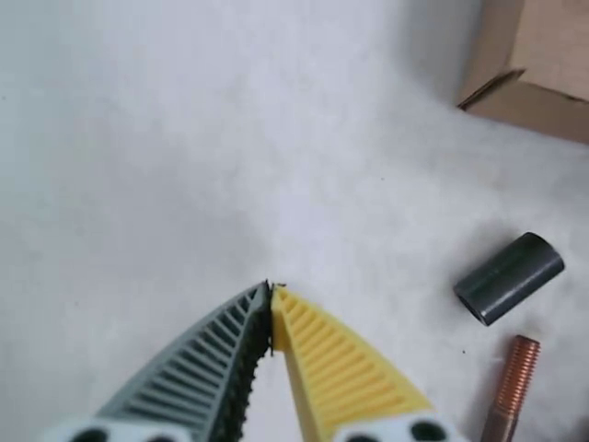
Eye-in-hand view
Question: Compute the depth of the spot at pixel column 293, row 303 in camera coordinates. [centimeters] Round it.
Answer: 12 centimeters

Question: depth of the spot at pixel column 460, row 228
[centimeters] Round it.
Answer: 16 centimeters

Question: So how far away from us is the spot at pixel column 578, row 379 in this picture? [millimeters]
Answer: 158 millimeters

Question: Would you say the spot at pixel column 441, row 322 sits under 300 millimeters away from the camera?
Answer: yes

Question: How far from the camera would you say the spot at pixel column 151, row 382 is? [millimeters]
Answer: 87 millimeters

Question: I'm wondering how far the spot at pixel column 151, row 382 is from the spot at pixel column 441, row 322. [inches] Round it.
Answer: 4 inches

